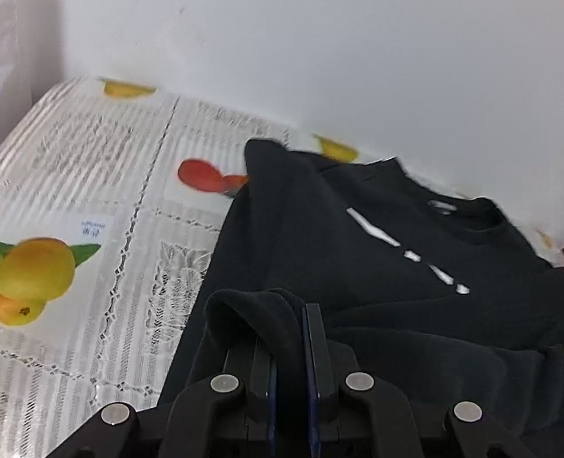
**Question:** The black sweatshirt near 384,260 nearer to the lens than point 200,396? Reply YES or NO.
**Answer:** NO

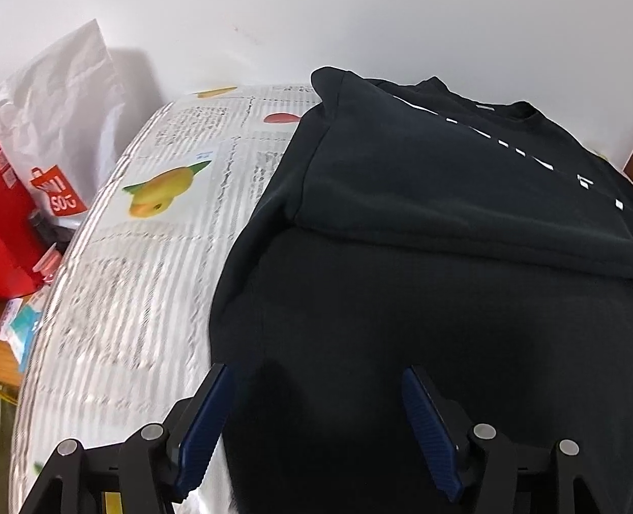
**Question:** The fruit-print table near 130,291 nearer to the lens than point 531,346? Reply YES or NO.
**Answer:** NO

